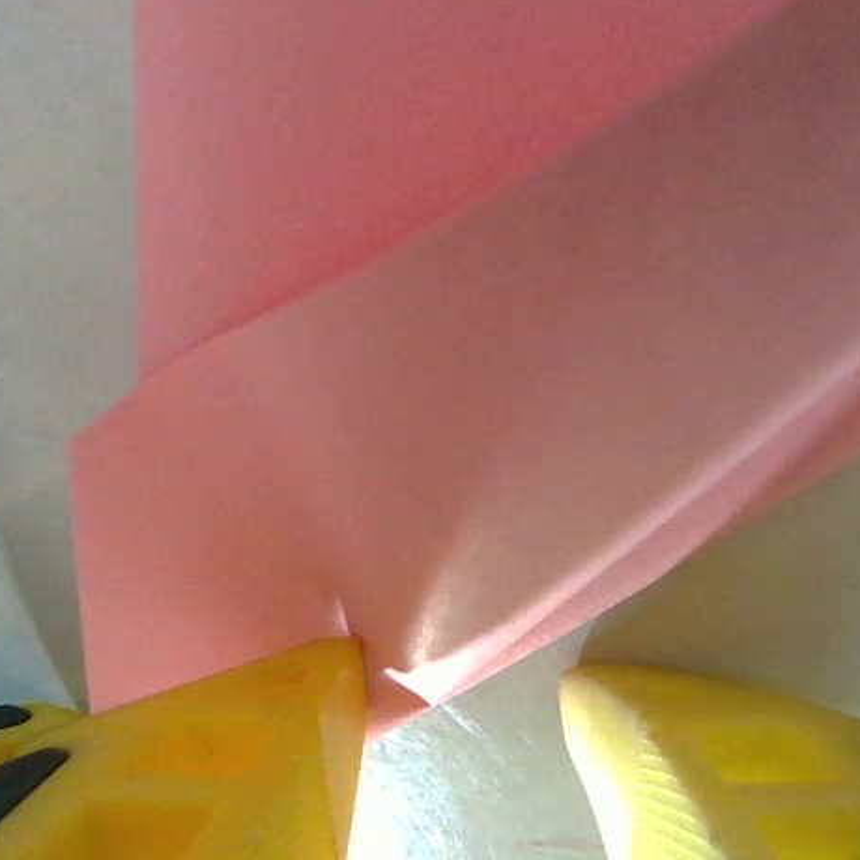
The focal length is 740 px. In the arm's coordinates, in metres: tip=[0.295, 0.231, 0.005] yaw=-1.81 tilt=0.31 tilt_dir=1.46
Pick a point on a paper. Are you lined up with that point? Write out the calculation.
Paper: pixel (597, 339)
Going straight down, the gripper lands at: (489, 674)
Error right in the image ≈ 0.011 m
Error up in the image ≈ 0.051 m
Image right, in the arm's axes = (cos(yaw), sin(yaw)) = (cos(-1.81), sin(-1.81)) = (-0.237, -0.972)
Image up, in the arm's axes = (-sin(yaw), cos(yaw)) = (0.972, -0.237)
Move = error right * image right + error up * image up = 0.011 * (-0.237, -0.972) + 0.051 * (0.972, -0.237) = (0.047, -0.023) m
Target = tip + move = (0.295, 0.231) + (0.047, -0.023) = (0.342, 0.208) m
Length of the move = sqrt(0.047^2 + (-0.023)^2) = 0.052 m
Lined up (within 0.02 m)? 0.052 >= 0.02, so no
